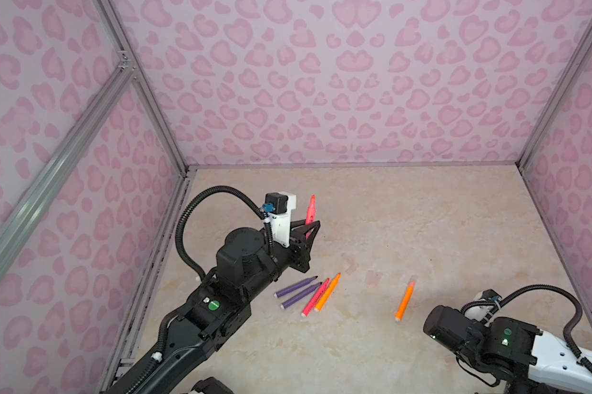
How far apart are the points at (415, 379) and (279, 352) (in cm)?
32.0
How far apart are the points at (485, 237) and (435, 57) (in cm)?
53.3
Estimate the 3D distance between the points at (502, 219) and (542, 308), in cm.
28.2
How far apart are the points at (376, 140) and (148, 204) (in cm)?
74.2
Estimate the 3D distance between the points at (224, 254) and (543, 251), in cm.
91.8
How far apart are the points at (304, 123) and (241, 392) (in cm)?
76.0
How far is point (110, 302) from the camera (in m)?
0.89
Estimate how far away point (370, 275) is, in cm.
97.0
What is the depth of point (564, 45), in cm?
94.4
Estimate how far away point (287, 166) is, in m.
1.25
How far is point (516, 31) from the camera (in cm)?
92.1
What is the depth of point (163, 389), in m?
0.46
